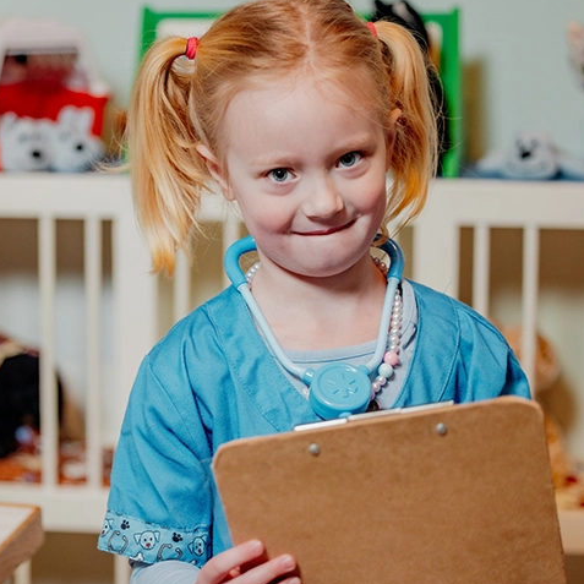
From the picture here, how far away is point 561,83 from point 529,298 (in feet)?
1.49

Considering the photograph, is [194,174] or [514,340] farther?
[514,340]

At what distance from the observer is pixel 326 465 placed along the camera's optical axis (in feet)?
2.06

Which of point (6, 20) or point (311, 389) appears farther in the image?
point (6, 20)

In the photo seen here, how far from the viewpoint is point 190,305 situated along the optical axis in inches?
67.6

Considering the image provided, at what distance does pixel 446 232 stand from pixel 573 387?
483 millimetres

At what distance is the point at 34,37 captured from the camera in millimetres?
1535

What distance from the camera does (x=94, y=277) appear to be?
1.50 meters

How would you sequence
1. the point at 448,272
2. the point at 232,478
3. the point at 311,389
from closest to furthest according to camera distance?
1. the point at 232,478
2. the point at 311,389
3. the point at 448,272

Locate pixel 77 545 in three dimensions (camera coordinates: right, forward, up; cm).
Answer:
(-42, 190, -50)

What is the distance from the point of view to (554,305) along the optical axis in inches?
67.8

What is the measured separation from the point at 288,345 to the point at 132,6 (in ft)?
3.62

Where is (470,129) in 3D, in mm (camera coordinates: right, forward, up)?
(312, 1684, 284)

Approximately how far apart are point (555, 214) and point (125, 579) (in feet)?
2.97

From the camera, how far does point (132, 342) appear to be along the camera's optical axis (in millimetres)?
1518

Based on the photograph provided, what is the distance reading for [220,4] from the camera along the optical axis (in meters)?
1.70

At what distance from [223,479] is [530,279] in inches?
35.5

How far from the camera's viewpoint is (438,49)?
151 cm

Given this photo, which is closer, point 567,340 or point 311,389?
point 311,389

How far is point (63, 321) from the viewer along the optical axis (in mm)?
1810

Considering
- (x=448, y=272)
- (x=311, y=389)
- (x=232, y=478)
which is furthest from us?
(x=448, y=272)

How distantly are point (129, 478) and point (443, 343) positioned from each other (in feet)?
0.94

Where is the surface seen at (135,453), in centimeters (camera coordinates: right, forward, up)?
(-13, 80, -13)
